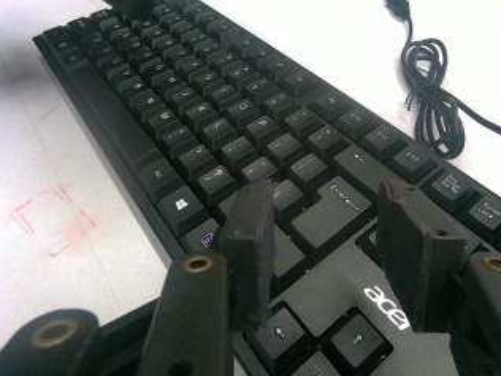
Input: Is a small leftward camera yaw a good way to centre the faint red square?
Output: yes
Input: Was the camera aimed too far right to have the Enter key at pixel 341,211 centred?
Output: no
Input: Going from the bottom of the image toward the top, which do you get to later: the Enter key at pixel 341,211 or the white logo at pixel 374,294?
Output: the Enter key
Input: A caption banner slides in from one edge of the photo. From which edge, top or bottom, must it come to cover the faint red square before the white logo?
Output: top
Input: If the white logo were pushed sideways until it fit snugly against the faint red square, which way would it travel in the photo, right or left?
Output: left
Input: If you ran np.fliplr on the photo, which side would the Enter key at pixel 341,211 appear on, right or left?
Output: left
